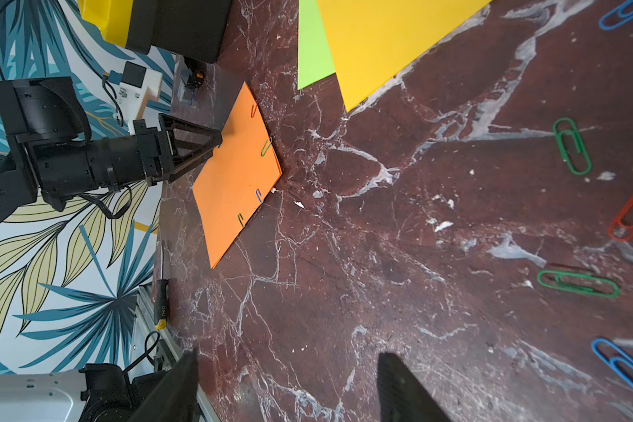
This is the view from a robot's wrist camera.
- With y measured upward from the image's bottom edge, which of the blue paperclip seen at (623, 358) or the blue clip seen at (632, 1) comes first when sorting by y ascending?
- the blue paperclip
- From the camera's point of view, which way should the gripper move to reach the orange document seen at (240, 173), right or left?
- left
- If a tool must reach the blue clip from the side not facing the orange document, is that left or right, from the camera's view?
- right
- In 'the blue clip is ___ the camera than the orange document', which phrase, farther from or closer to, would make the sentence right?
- closer to
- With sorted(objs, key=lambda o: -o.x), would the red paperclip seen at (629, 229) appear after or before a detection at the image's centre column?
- before
